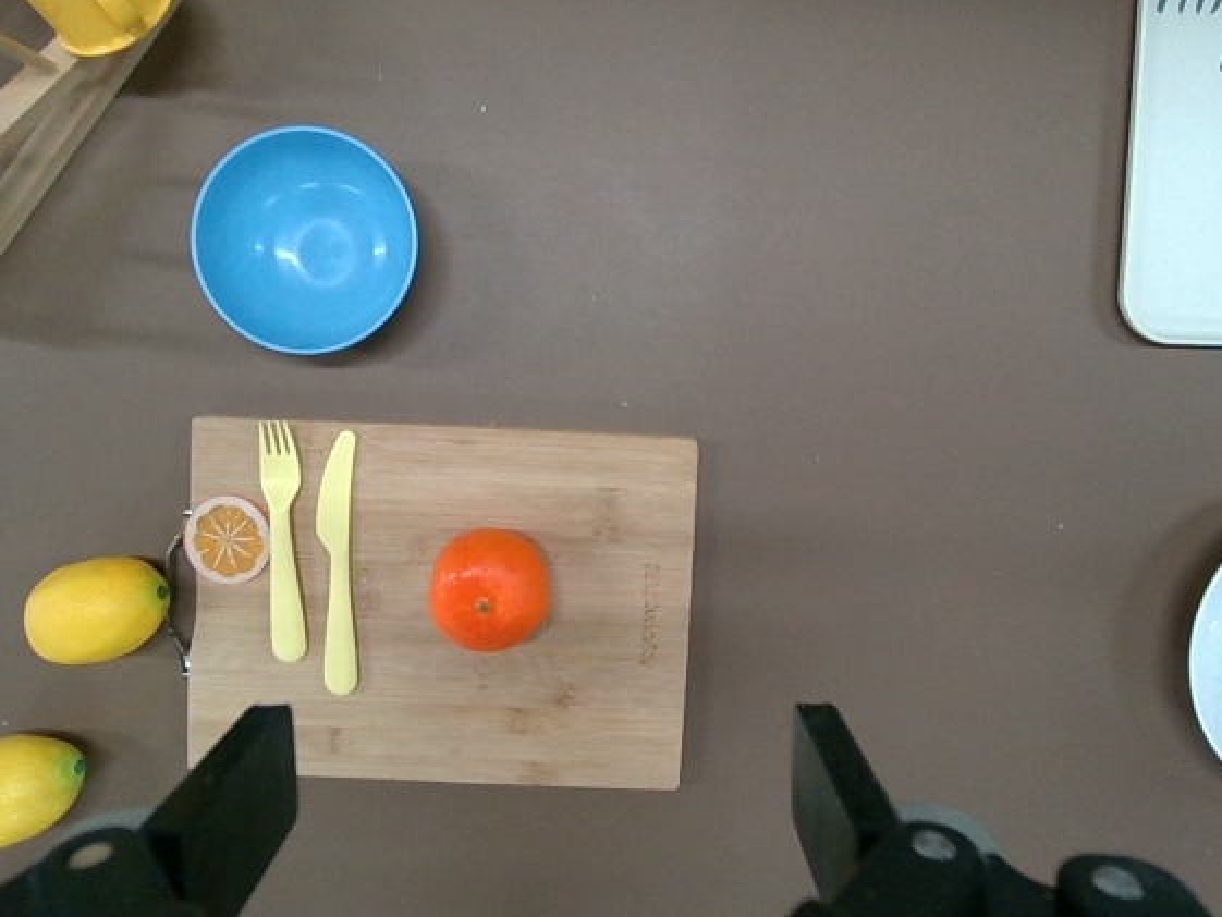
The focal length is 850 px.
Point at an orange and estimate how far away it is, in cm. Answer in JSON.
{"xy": [489, 591], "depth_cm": 49.7}
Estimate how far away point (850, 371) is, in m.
0.56
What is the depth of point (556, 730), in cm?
56.3
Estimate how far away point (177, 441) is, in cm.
55.9
